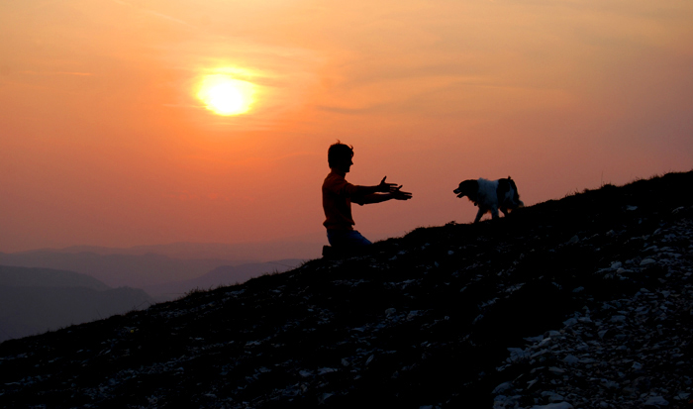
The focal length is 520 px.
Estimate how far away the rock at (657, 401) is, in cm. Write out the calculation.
Edges: (643, 403), (668, 403)
True size ≈ 26.4 cm
Size in pixels = 668 - 643 = 25 px
Distance = focal length × true size / size in pixels = 520 × 26.4 / 25 = 549.1 cm
